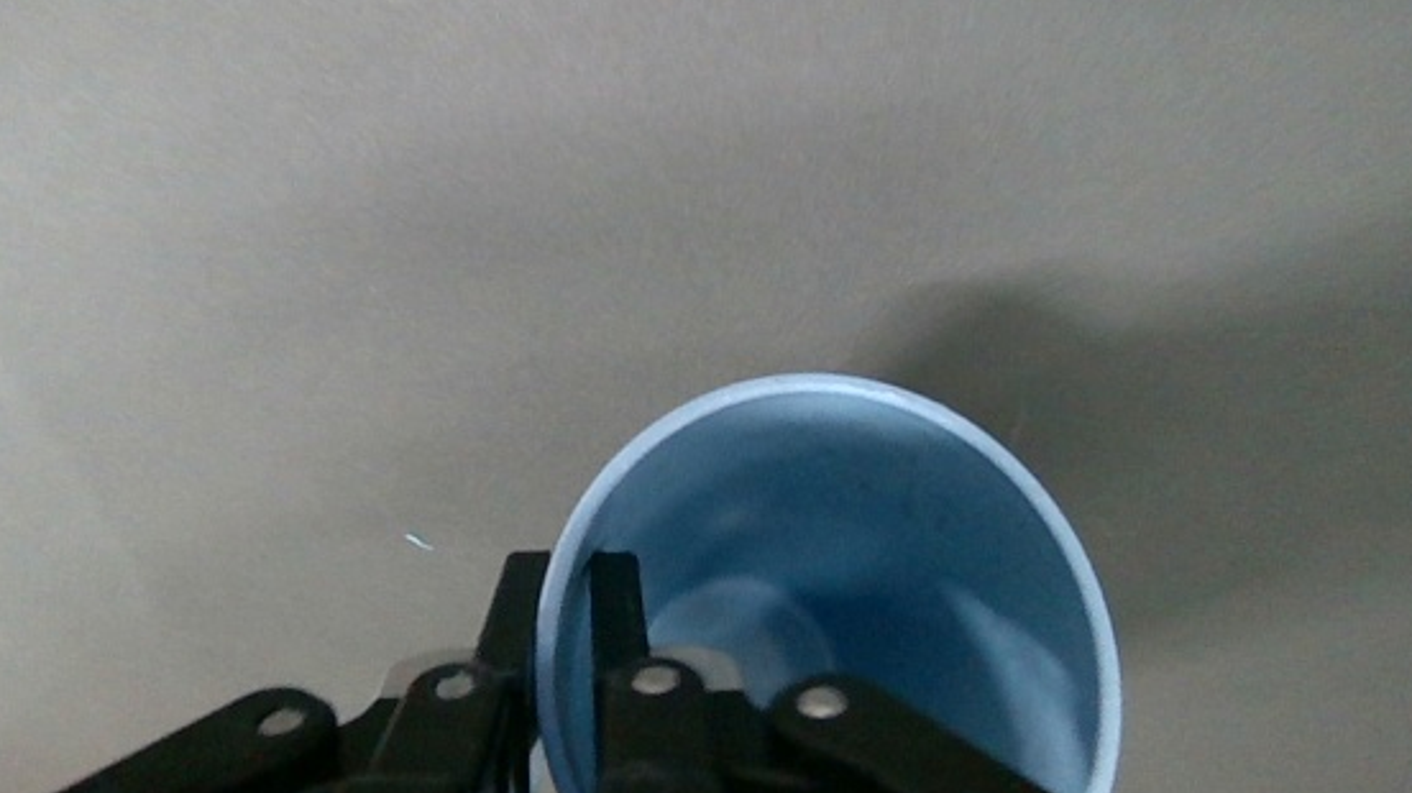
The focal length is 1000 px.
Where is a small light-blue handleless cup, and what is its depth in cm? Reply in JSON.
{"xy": [837, 604], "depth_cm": 20.0}
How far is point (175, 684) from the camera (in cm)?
37.8
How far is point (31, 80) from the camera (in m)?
0.27
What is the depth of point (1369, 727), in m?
0.19
